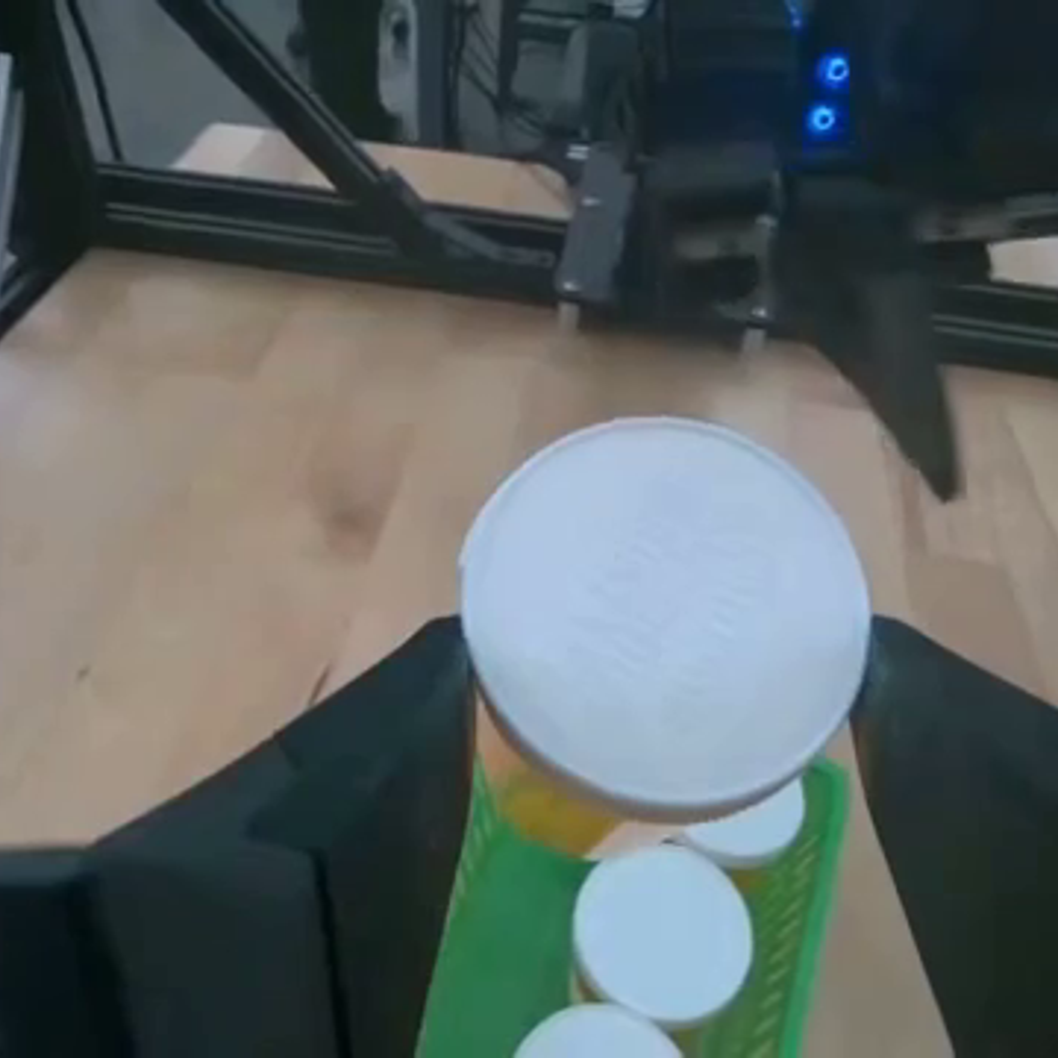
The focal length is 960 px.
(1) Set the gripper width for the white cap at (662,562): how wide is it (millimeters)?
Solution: 44 millimeters
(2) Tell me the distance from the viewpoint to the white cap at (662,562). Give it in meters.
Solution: 0.105 meters
